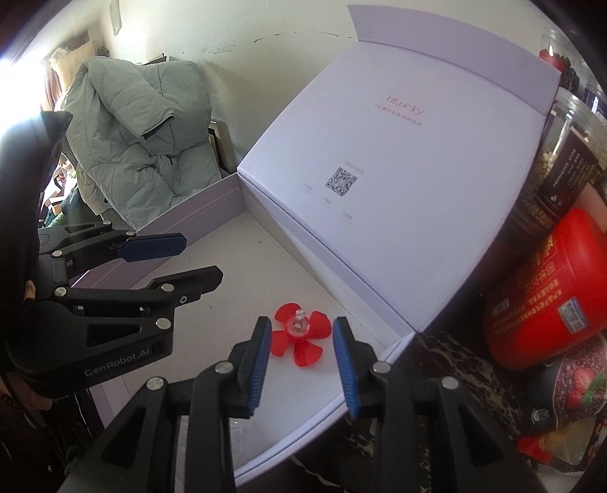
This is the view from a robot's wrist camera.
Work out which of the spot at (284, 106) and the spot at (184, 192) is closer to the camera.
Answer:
The spot at (284, 106).
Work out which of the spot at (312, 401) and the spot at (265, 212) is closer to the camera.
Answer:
The spot at (312, 401).
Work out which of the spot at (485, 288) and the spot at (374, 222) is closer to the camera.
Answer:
The spot at (374, 222).
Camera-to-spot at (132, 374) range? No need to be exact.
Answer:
About 0.16 meters.
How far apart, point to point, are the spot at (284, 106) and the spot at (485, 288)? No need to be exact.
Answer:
About 0.53 meters.
